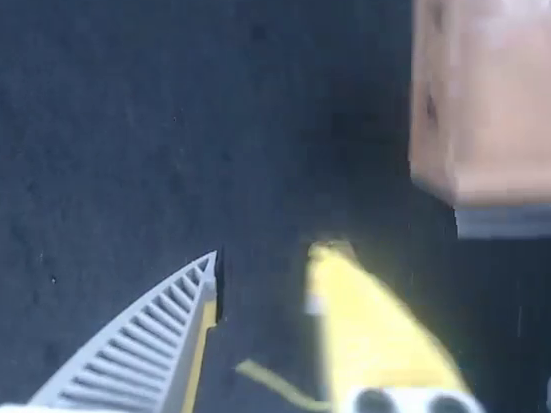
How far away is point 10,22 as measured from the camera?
18.6cm

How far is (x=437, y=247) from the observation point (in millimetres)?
190

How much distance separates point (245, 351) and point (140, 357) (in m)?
0.118

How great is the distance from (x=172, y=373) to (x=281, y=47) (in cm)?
13.4

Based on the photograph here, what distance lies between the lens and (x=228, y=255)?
0.195 metres

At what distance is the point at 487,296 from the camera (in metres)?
0.193

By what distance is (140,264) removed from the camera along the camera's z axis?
0.198 meters

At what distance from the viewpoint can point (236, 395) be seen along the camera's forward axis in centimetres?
20.7

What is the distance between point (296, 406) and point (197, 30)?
167mm

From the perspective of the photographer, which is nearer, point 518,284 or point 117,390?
point 117,390

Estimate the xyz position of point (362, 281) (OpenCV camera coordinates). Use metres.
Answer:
(0.022, 0.019, 0.116)

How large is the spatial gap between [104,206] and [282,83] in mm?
91

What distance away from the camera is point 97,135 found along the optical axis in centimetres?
19.0

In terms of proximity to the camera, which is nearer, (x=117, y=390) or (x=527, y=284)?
(x=117, y=390)

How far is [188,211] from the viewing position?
192 mm

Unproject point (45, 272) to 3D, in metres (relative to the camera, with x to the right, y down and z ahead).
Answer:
(-0.101, 0.029, 0.201)

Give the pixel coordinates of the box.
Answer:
(508,89)
